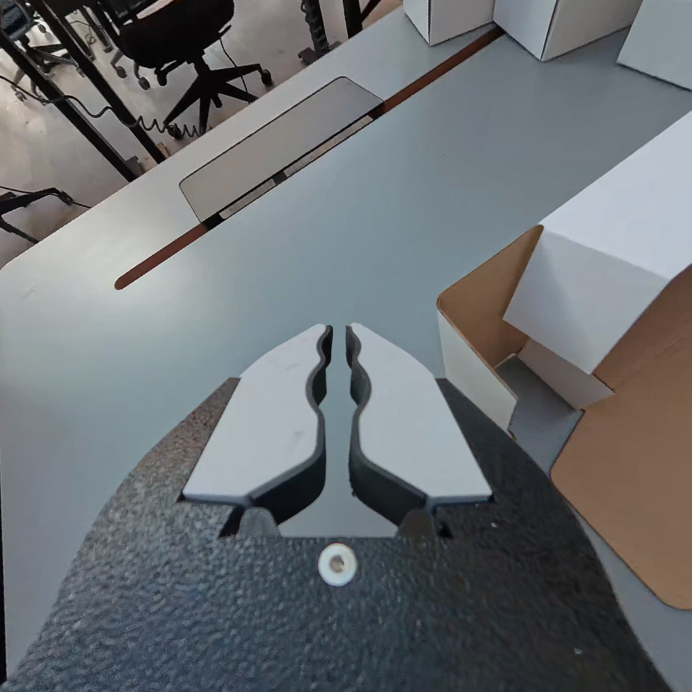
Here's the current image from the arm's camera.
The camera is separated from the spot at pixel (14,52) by 1142 mm.
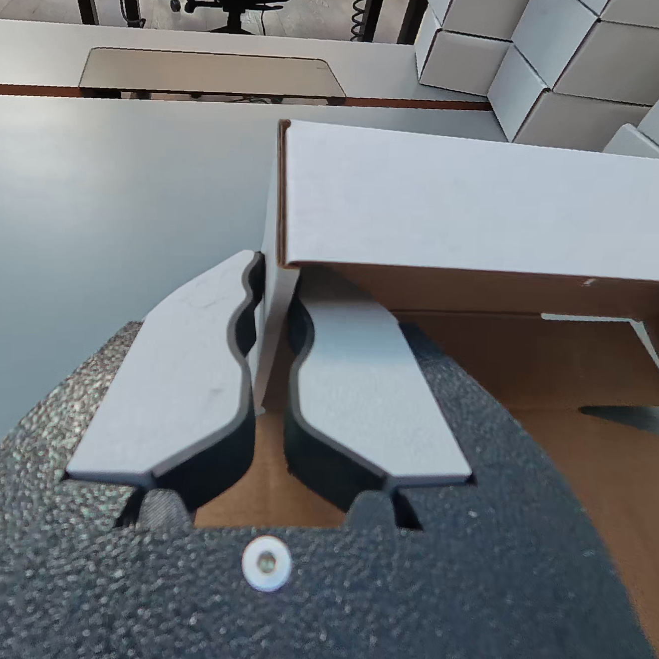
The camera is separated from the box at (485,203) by 104 mm.
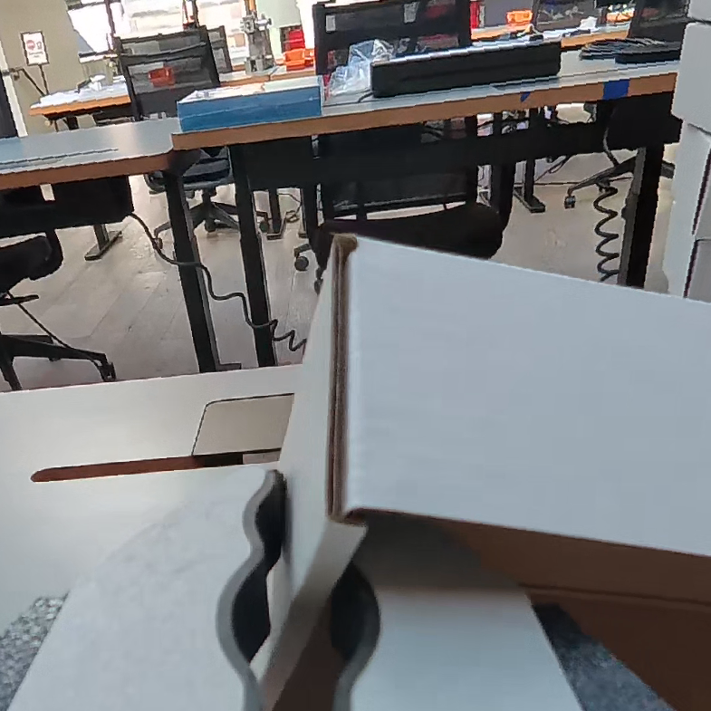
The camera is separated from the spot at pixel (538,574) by 162 mm.
